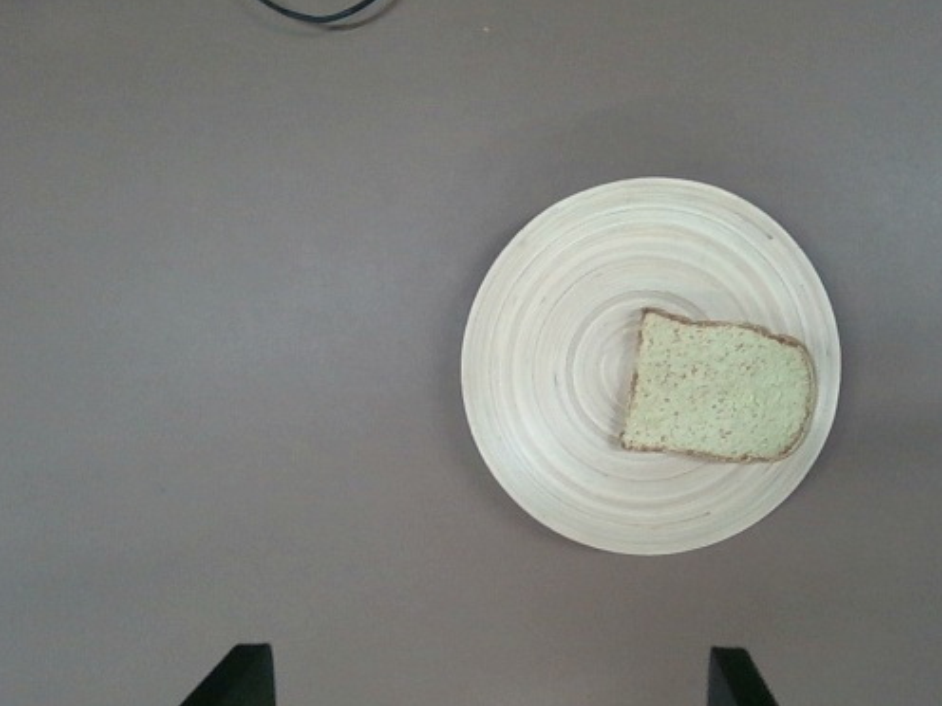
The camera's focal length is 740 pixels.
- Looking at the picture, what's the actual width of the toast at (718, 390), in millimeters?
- Around 143 millimeters across.
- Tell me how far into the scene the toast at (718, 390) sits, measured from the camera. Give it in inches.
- Its depth is about 23.3 inches.
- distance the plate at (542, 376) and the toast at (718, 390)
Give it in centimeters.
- Just about 14.5 centimeters.
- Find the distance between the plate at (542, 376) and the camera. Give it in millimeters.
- The depth is 618 millimeters.
